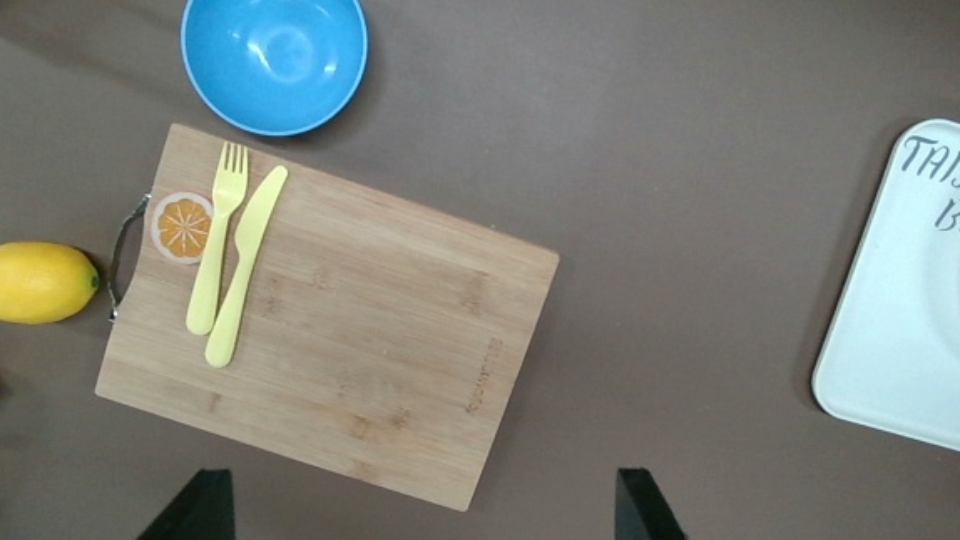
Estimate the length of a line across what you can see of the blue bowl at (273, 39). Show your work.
True size ≈ 13.5 cm
Edges: (181, 40), (367, 40)
Size in the image = 367 − 181 = 186 px
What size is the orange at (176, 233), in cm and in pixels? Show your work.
True size ≈ 5.8 cm
Edges: (170, 260), (187, 192)
Size in the image = √((187 − 170)² + (260 − 192)²) = 70 px
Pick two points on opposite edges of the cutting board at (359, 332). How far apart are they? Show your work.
True size ≈ 32.5 cm
Edges: (138, 259), (513, 384)
Size in the image = √((513 − 138)² + (384 − 259)²) = 395 px
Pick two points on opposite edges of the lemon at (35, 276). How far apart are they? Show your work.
True size ≈ 6.3 cm
Edges: (35, 241), (35, 323)
Size in the image = 323 − 241 = 82 px
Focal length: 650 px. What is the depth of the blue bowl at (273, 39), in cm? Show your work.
Depth = focal length × true size ÷ size in the image = 650 × 13.5 ÷ 186 = 47.2 cm
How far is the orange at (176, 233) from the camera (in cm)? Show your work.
Depth = focal length × true size ÷ size in the image = 650 × 5.8 ÷ 70 = 53.9 cm
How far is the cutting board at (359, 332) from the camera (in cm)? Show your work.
Depth = focal length × true size ÷ size in the image = 650 × 32.5 ÷ 395 = 53.5 cm
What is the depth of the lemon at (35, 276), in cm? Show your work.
Depth = focal length × true size ÷ size in the image = 650 × 6.3 ÷ 82 = 49.9 cm
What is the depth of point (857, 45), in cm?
53.6
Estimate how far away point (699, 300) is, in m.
0.556
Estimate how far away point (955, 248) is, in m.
0.554
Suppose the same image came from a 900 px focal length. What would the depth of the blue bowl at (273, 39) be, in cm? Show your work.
Depth = focal length × true size ÷ size in the image = 900 × 13.5 ÷ 186 = 65.3 cm
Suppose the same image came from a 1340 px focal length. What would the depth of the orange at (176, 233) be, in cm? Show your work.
Depth = focal length × true size ÷ size in the image = 1340 × 5.8 ÷ 70 = 111.0 cm
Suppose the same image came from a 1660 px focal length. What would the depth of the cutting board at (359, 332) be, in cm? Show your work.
Depth = focal length × true size ÷ size in the image = 1660 × 32.5 ÷ 395 = 136.6 cm
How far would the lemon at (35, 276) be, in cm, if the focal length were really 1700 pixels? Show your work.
Depth = focal length × true size ÷ size in the image = 1700 × 6.3 ÷ 82 = 130.6 cm
